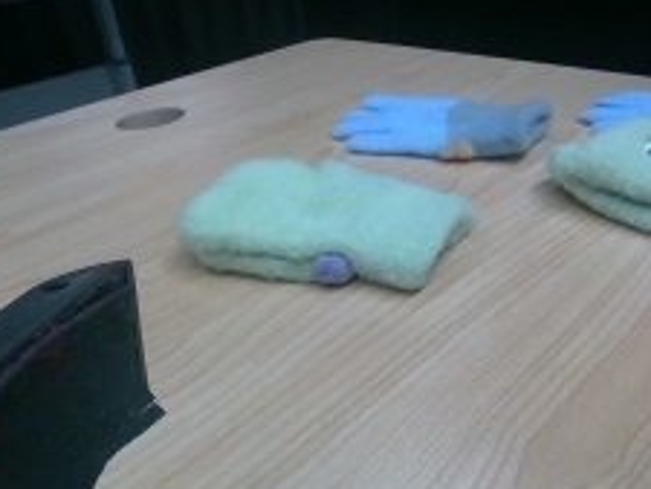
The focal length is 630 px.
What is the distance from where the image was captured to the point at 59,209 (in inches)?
13.78

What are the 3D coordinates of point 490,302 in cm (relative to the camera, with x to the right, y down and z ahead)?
(6.0, 2.1, 22.4)

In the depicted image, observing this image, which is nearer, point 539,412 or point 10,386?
point 10,386

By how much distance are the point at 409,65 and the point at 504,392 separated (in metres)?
0.405

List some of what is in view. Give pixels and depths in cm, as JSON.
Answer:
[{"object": "blue glove", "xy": [444, 125], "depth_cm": 36.4}, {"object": "green mitten", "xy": [322, 221], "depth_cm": 25.8}]

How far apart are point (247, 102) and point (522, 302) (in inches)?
12.77

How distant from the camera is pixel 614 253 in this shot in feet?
0.793

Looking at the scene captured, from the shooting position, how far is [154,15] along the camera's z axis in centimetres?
176.3

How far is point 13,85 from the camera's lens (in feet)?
5.481

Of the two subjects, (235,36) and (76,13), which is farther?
(235,36)

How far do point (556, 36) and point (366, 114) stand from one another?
36.2 centimetres

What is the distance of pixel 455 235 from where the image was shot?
0.260 m

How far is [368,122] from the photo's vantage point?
1.287 feet

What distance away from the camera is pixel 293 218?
0.263 metres

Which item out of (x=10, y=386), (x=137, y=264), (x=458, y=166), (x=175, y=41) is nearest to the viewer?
(x=10, y=386)

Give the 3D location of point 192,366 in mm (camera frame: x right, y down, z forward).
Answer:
(-44, 41, 215)

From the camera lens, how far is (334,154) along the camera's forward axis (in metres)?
0.372

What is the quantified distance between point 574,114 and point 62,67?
63.16 inches
